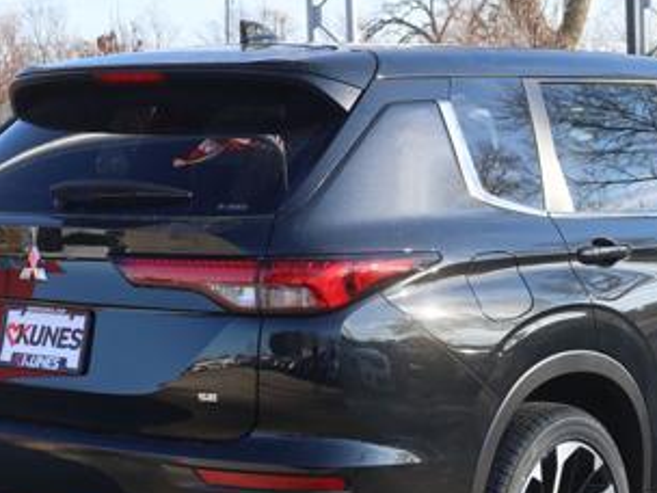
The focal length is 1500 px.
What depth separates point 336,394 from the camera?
367 cm

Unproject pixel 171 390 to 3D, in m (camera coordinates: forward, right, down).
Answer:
(3.79, -0.39, 0.36)

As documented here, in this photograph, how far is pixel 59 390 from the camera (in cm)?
399

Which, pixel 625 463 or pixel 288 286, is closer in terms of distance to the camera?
pixel 288 286

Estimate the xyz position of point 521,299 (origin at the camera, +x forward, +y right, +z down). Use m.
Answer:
(4.10, 0.53, 0.15)

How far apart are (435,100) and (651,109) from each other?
3.78 ft

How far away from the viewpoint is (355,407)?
369 cm

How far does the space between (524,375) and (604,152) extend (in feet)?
3.27

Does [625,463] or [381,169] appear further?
[625,463]

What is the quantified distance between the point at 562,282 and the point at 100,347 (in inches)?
51.8

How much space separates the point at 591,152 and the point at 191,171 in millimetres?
1372

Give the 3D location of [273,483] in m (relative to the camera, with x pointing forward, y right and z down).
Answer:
(3.67, -0.14, 0.58)

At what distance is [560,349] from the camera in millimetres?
4200

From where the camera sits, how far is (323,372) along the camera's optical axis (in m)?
3.66

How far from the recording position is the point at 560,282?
167 inches

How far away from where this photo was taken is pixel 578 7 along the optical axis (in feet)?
79.6

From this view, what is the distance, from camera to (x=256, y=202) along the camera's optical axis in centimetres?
382

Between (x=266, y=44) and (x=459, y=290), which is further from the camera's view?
(x=266, y=44)

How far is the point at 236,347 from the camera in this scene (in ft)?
12.1

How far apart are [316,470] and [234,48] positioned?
1.49 meters

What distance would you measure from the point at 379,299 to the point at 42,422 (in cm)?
99
